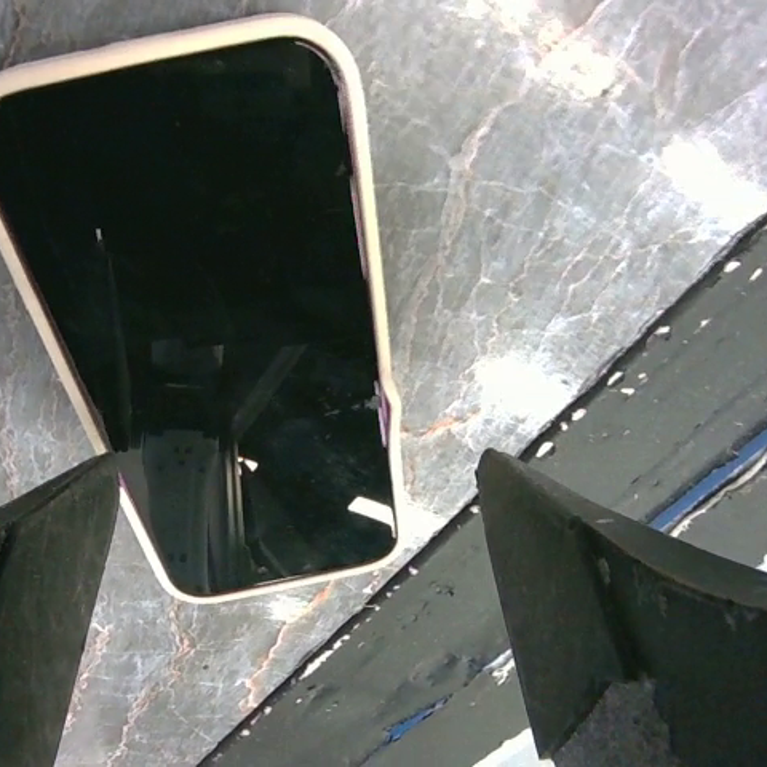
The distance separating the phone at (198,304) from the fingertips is 4 cm.
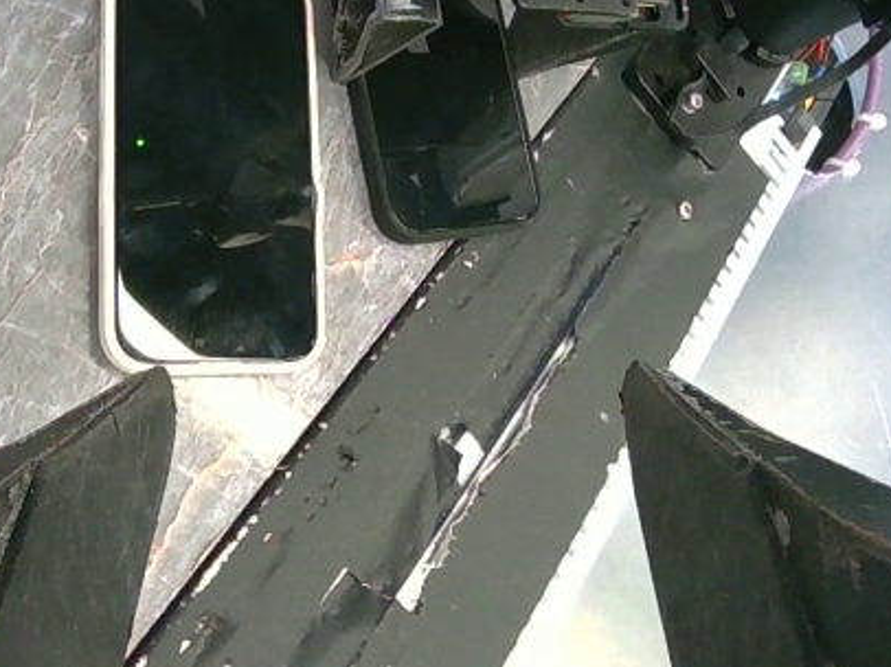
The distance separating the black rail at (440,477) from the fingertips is 18 cm.
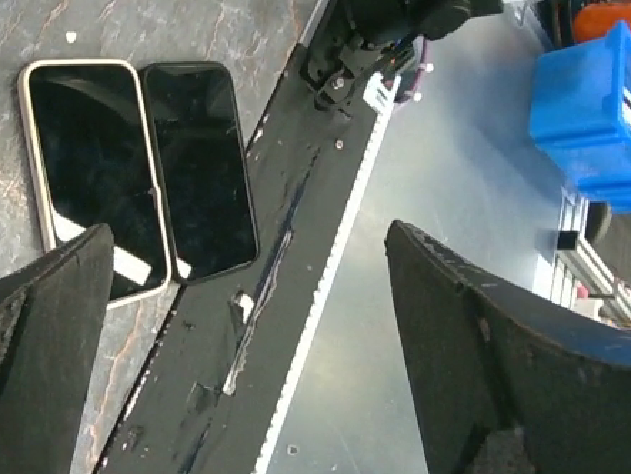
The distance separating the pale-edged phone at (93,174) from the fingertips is 21 cm.
